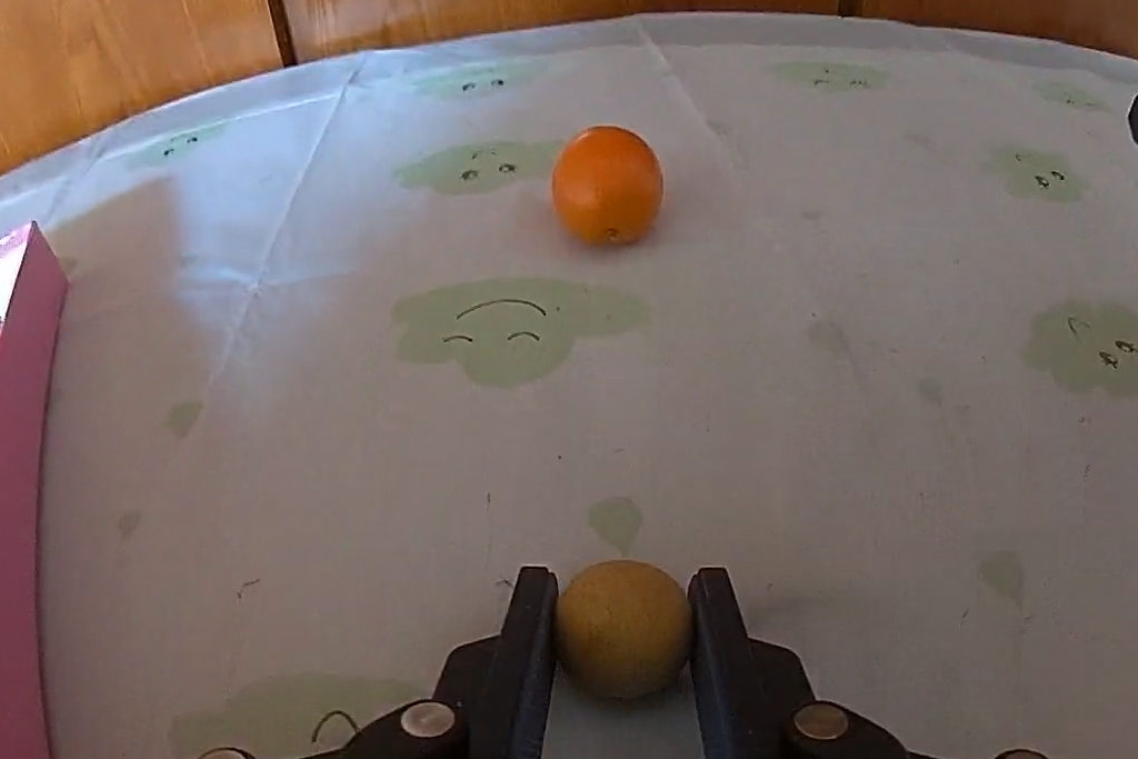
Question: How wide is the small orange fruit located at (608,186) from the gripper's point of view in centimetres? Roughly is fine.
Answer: about 3 centimetres

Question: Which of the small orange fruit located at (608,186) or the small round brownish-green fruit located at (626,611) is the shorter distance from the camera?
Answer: the small round brownish-green fruit

